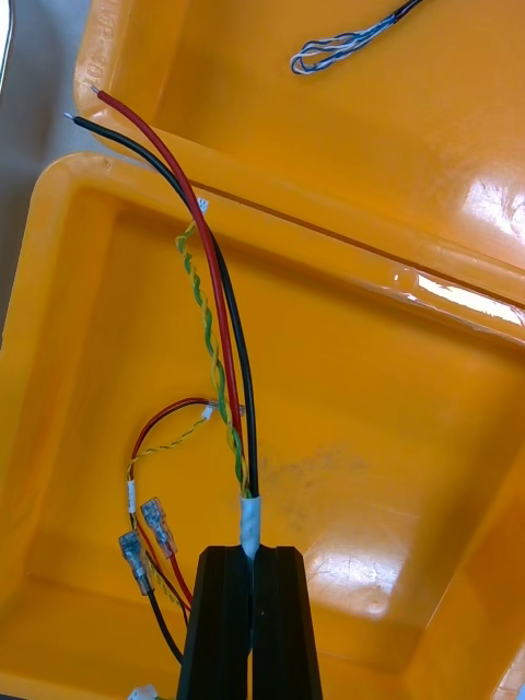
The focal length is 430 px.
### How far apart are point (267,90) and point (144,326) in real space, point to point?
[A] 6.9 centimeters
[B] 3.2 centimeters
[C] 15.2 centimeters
C

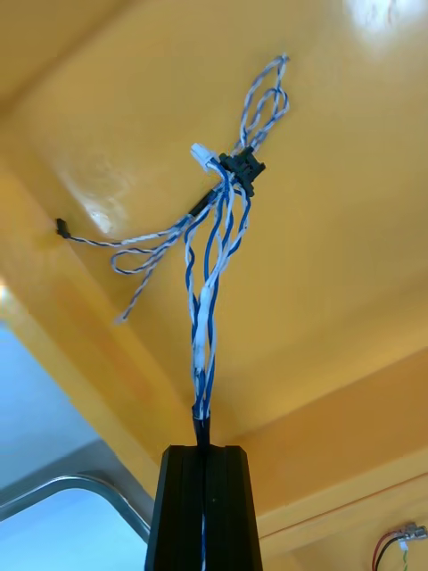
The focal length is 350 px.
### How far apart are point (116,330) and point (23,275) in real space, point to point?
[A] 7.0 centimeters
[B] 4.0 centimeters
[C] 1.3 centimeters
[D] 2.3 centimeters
A

